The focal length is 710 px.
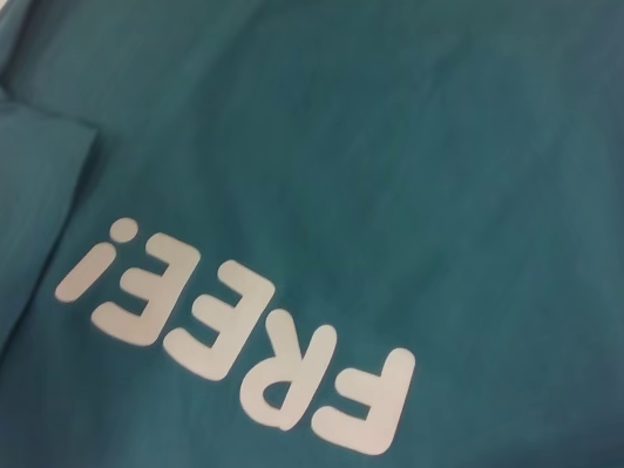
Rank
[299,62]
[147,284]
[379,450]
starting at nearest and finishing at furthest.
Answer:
1. [379,450]
2. [147,284]
3. [299,62]

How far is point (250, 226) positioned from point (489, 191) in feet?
0.38

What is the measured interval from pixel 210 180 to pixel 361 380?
0.421ft

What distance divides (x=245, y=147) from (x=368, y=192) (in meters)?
0.07

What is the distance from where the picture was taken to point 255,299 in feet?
1.07

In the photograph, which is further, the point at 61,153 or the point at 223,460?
the point at 61,153

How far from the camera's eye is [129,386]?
0.32 meters

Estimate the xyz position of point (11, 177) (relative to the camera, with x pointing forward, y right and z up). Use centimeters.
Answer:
(37.3, -15.7, 2.9)

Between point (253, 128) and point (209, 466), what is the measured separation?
0.555 feet

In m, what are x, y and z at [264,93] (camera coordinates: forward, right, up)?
(0.379, -0.025, 0.075)

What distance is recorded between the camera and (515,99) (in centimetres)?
35.6

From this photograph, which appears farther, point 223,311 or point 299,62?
point 299,62

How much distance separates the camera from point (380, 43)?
15.09 inches

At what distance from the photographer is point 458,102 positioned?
360 millimetres

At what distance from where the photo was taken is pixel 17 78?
0.41m

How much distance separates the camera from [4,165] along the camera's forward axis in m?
0.38

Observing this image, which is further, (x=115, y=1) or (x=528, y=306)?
(x=115, y=1)

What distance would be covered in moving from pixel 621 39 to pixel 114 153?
265 millimetres

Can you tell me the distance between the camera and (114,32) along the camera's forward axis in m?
0.41

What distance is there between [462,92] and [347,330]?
0.453ft

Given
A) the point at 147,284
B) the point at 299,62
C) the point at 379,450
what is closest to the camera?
the point at 379,450

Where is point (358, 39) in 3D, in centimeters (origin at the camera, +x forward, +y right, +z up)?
(38.7, 2.5, 10.5)

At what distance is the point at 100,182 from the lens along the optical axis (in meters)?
0.37
